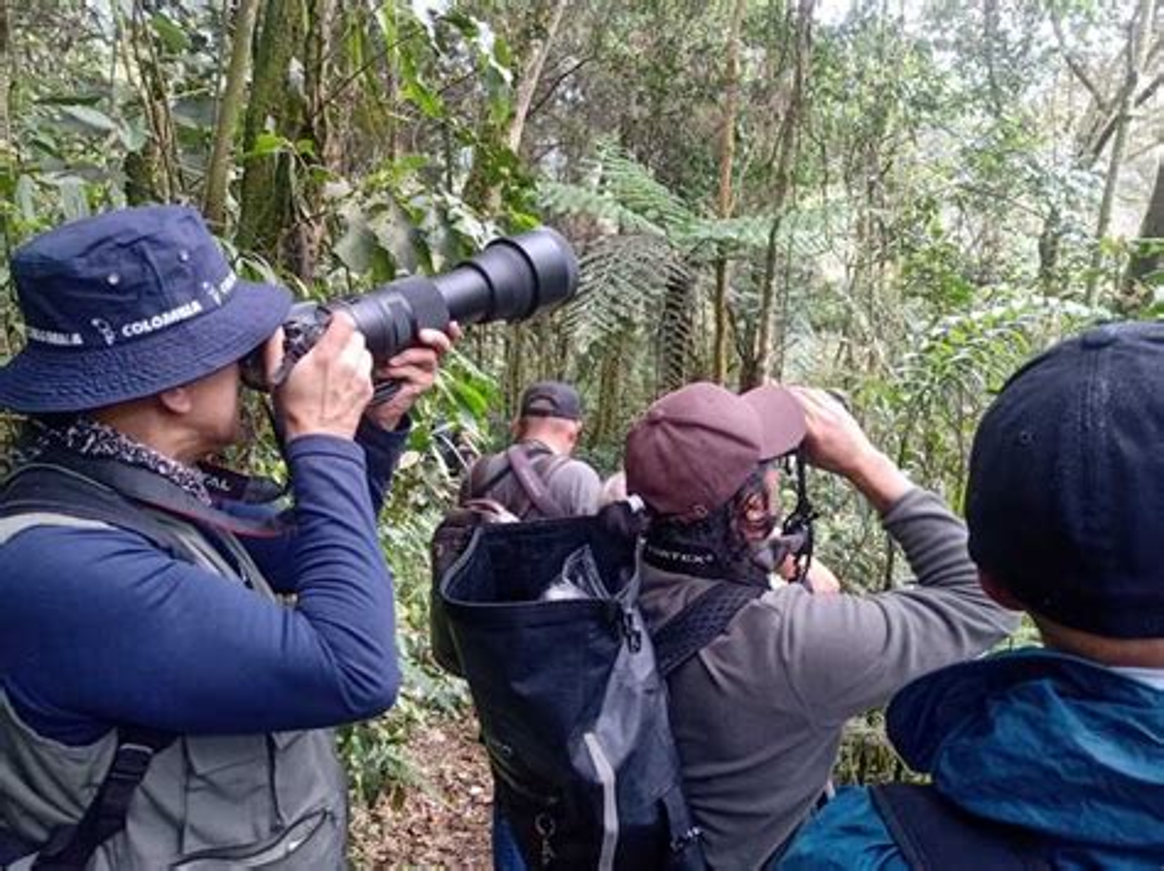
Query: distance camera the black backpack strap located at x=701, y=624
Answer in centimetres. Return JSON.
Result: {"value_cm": 212.9}
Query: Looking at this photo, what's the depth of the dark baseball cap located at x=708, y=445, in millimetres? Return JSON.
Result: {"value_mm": 2148}
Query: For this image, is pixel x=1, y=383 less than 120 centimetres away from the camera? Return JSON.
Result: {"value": false}
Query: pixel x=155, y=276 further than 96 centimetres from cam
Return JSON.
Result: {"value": true}
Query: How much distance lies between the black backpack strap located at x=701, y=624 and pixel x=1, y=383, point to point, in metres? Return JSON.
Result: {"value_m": 0.917}
